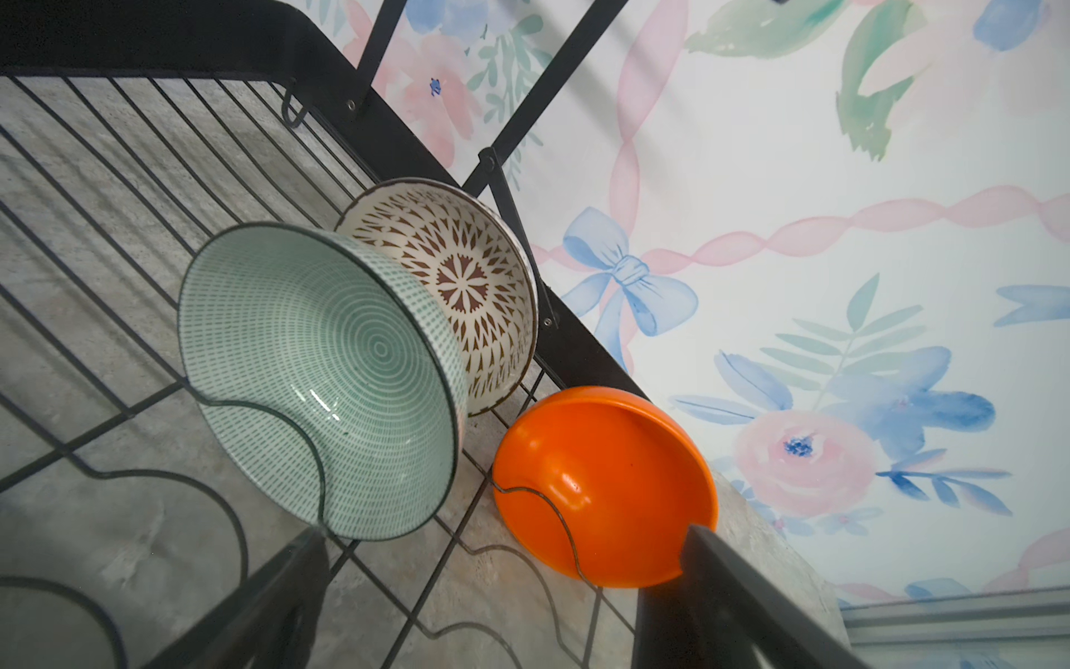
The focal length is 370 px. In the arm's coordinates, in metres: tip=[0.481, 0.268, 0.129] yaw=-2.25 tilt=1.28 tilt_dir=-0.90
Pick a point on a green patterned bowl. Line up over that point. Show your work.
Green patterned bowl: pixel (324, 371)
Where the gripper would land: (352, 609)
Gap right in the picture: about -0.046 m
Gap up in the picture: about 0.072 m
Picture right, in the arm's axes = (cos(yaw), sin(yaw)) = (cos(-2.25), sin(-2.25)) = (-0.628, -0.778)
Picture up, in the arm's axes = (-sin(yaw), cos(yaw)) = (0.778, -0.628)
Move = gap right * picture right + gap up * picture up = -0.046 * (-0.628, -0.778) + 0.072 * (0.778, -0.628) = (0.085, -0.009) m
Target = tip + move = (0.481, 0.268) + (0.085, -0.009) = (0.566, 0.259) m
Length of the move = sqrt(0.085^2 + (-0.009)^2) = 0.085 m
Lined up before the move (within 0.02 m)? 0.085 >= 0.02, so no
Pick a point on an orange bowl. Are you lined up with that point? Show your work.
Orange bowl: pixel (613, 481)
Where the gripper would land: (352, 609)
Gap right in the picture: about 0.111 m
Gap up in the picture: about 0.057 m
Picture right, in the arm's axes = (cos(yaw), sin(yaw)) = (cos(-2.25), sin(-2.25)) = (-0.628, -0.778)
Picture up, in the arm's axes = (-sin(yaw), cos(yaw)) = (0.778, -0.628)
Move = gap right * picture right + gap up * picture up = 0.111 * (-0.628, -0.778) + 0.057 * (0.778, -0.628) = (-0.025, -0.122) m
Target = tip + move = (0.481, 0.268) + (-0.025, -0.122) = (0.456, 0.146) m
Length of the move = sqrt((-0.025)^2 + (-0.122)^2) = 0.125 m
Lined up (within 0.02 m)? 0.125 >= 0.02, so no
